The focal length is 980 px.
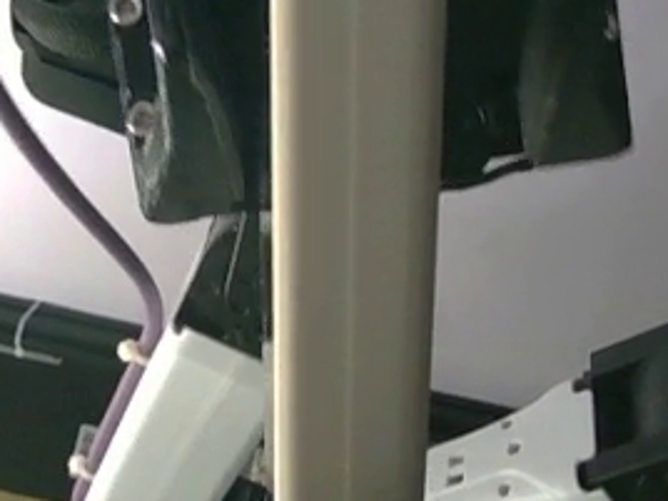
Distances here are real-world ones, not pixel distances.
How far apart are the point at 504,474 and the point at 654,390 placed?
0.07 metres

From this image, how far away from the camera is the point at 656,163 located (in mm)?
678

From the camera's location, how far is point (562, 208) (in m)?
0.71

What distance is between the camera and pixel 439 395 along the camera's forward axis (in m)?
0.81

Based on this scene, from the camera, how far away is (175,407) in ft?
1.21

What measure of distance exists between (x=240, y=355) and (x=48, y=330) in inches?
19.05

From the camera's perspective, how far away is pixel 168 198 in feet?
0.62

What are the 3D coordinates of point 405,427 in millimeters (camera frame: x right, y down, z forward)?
(5, 13, 75)

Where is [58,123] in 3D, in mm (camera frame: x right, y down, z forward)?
(-200, -92, 703)

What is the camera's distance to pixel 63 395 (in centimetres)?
91.4

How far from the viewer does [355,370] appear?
72 mm

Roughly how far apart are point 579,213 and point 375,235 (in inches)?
26.06

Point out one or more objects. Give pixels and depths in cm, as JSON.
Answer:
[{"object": "cream slab", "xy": [357, 123], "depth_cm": 6.7}]

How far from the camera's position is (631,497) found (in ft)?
1.20
